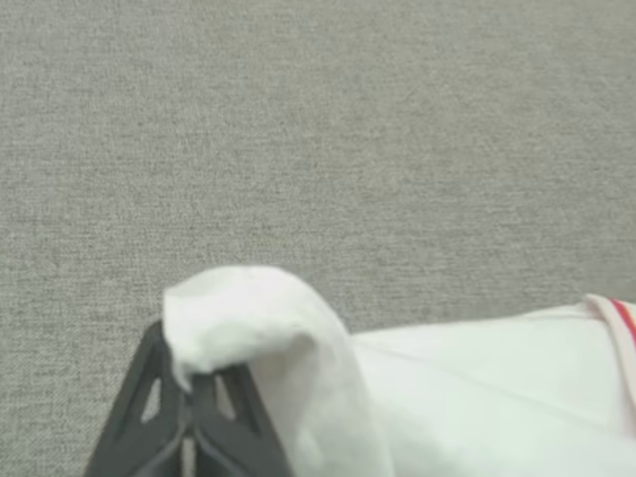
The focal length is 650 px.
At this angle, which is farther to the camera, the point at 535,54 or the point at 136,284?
the point at 535,54

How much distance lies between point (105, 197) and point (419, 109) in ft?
0.409

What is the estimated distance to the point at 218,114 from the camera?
0.228 meters

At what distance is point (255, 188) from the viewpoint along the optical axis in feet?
0.676

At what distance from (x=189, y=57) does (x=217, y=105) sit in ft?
0.107

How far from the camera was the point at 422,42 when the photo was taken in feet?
0.967

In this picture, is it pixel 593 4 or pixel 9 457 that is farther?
pixel 593 4

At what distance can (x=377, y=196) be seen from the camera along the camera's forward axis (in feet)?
0.711

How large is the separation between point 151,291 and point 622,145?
0.620 feet

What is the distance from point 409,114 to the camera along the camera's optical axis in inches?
9.92

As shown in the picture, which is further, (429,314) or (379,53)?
(379,53)

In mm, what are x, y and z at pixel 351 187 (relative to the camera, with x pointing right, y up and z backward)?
(10, 16, -218)

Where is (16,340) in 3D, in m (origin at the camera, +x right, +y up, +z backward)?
(-0.075, -0.025, -0.148)

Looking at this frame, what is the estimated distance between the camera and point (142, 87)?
0.230 m

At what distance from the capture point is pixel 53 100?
214mm

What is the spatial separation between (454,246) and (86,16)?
6.77 inches

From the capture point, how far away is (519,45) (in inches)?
12.28

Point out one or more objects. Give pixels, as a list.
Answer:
- white sleeve [243,309]
